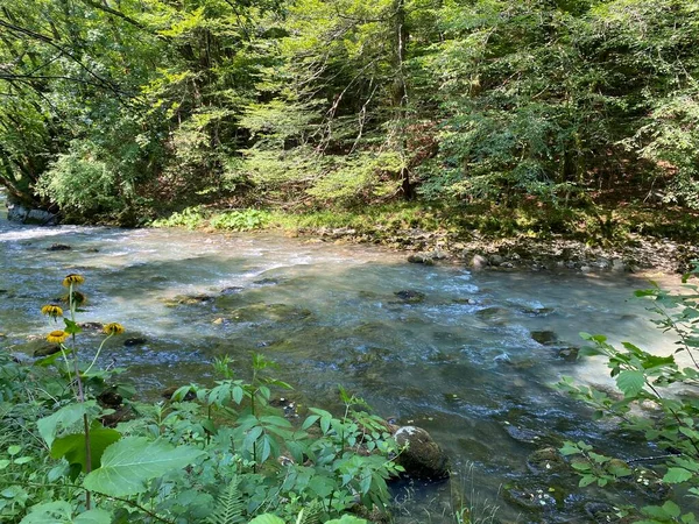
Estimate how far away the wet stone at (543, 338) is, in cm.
600.4
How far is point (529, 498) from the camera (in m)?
3.088
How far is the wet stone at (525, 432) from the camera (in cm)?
385.7
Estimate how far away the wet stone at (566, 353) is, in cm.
547.5
